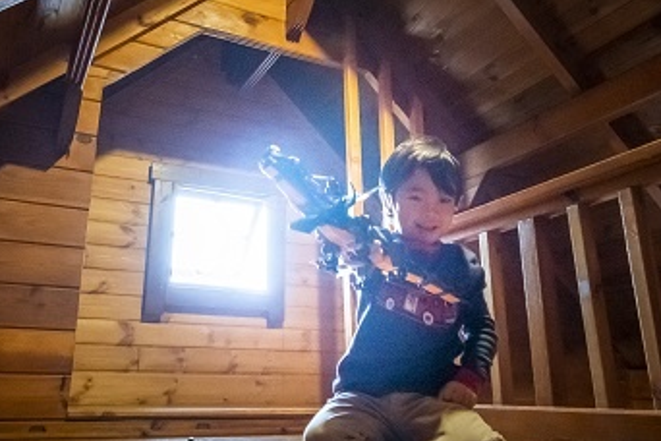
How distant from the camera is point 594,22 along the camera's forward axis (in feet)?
8.89

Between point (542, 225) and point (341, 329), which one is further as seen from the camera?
point (341, 329)

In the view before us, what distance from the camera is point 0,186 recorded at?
256cm

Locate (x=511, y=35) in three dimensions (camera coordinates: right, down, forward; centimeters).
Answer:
(89, -92, 294)

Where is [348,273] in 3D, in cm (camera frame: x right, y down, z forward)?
(4, 13, 150)

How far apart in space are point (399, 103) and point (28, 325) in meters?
2.26

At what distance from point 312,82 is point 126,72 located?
1.35 m

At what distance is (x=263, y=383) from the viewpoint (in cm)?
339

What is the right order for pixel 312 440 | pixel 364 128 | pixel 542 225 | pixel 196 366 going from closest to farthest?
1. pixel 312 440
2. pixel 542 225
3. pixel 196 366
4. pixel 364 128

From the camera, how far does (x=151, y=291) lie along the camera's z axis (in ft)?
10.4

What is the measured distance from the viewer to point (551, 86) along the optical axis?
2972mm

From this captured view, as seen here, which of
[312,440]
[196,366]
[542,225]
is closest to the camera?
[312,440]

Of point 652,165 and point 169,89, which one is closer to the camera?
point 652,165

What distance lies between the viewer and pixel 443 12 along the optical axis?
307 cm

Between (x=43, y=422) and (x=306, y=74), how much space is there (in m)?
2.54

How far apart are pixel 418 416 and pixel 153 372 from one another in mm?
2116

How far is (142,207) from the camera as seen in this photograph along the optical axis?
129 inches

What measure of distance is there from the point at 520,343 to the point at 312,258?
141 cm

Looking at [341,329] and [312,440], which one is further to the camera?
[341,329]

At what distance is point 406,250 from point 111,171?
91.2 inches

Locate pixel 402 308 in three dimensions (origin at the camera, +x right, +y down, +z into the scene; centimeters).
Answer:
(17, 21, 145)

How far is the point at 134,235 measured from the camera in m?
3.23

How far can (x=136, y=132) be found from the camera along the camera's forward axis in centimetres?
340
